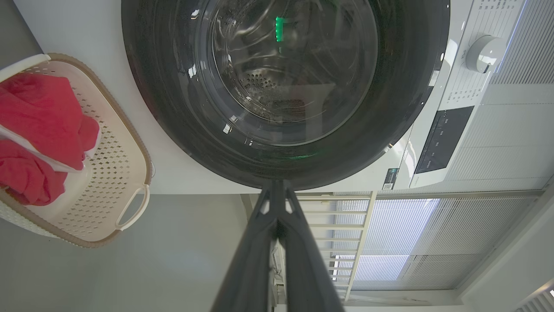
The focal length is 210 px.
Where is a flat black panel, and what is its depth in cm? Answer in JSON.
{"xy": [444, 138], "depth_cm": 44.3}
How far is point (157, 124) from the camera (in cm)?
45.3
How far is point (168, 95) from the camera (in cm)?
39.1
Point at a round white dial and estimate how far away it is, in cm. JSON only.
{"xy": [484, 53], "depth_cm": 32.9}
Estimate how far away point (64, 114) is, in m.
0.292
